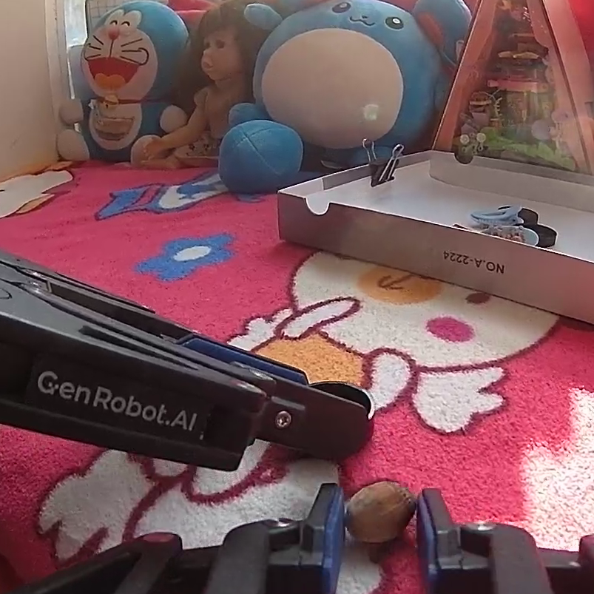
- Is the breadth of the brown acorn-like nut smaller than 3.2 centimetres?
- yes
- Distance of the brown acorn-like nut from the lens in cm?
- 15 centimetres
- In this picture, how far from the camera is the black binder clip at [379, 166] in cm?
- 44 centimetres
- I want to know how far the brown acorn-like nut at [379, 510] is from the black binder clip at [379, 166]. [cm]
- 35 centimetres
